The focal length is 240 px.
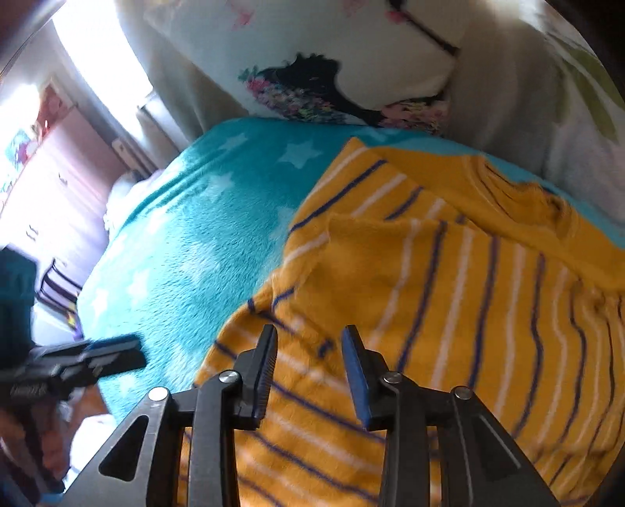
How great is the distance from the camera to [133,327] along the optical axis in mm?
231

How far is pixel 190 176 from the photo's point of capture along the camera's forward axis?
0.343 meters

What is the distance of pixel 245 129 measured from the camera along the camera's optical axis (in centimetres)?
38.5

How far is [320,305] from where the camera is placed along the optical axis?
14.9 cm

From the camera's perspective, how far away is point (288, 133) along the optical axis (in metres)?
0.328

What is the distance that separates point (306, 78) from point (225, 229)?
0.640 feet

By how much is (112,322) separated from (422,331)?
1.193 feet

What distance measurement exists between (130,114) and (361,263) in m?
1.104

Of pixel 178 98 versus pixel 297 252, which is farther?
pixel 178 98

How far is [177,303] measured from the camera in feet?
0.744

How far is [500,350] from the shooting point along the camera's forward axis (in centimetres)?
10.5

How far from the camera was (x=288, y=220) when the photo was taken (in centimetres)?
23.2

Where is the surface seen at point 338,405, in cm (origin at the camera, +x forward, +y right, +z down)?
(13.1, 1.9, 8.7)

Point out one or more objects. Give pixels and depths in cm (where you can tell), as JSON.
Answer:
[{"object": "teal star-patterned blanket", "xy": [195, 242], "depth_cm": 26.6}, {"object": "small yellow sweater", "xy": [449, 281], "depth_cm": 13.5}, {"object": "wardrobe", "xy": [47, 187]}]

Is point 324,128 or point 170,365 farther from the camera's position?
point 324,128

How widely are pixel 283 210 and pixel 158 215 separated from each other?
22.5 cm

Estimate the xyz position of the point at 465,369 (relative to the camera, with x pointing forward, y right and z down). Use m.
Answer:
(0.109, 0.091, 0.060)

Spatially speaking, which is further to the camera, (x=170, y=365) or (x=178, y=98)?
(x=178, y=98)
